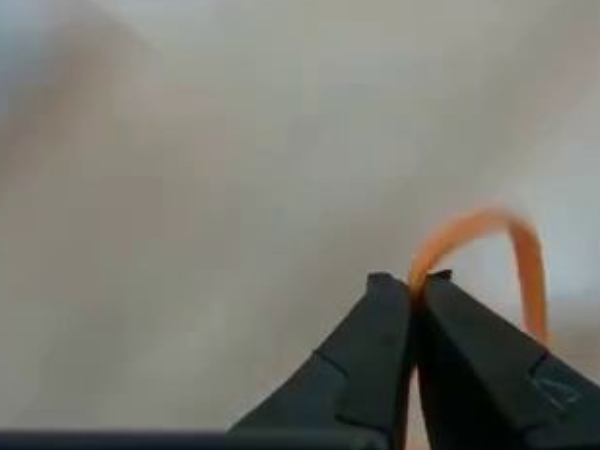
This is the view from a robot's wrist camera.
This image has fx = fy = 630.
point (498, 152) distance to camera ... 215 mm
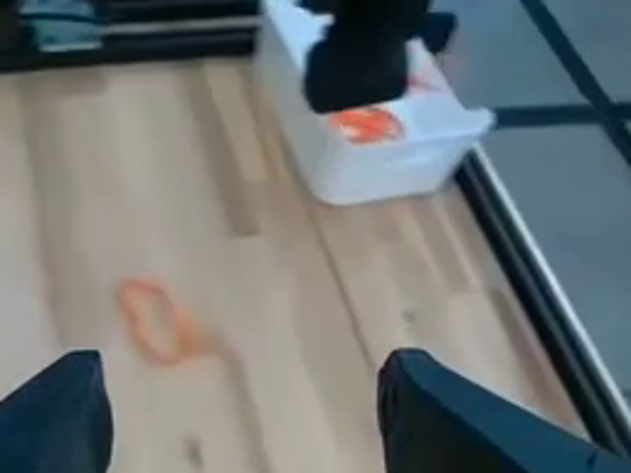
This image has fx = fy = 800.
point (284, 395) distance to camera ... 555 mm
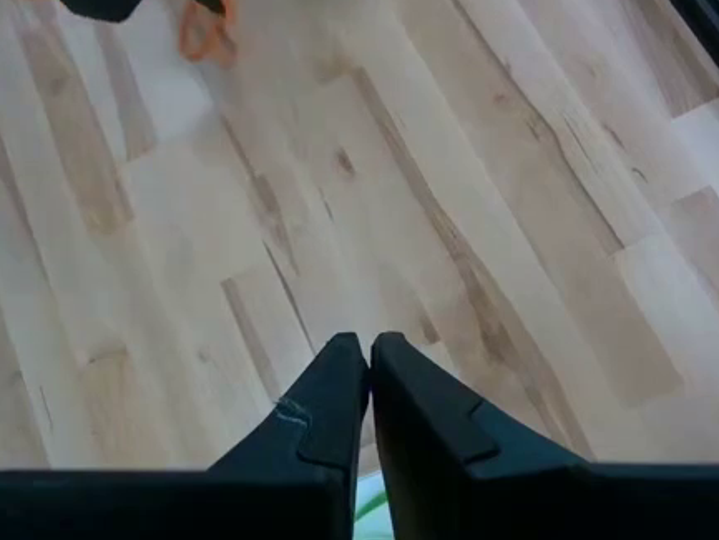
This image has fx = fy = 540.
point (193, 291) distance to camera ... 413 mm
